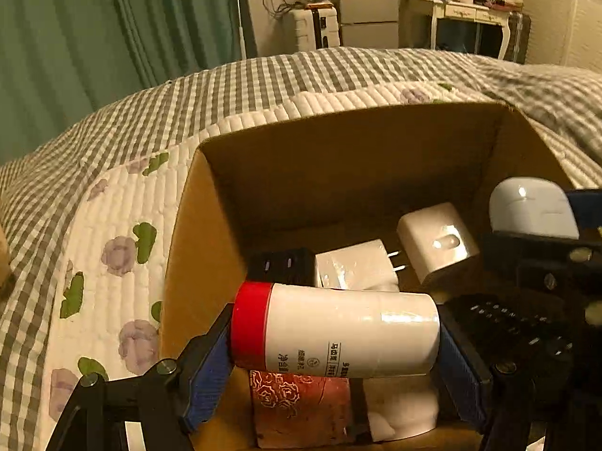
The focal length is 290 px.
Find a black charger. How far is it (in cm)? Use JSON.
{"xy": [279, 263], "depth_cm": 16.9}
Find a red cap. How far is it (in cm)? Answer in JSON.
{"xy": [251, 327], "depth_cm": 9.3}
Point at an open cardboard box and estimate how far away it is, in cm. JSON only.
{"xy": [346, 134], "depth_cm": 18.0}
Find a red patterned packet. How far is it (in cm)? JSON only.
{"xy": [298, 409], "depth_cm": 16.2}
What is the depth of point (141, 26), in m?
1.349
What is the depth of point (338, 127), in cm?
17.4
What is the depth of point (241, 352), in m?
0.093
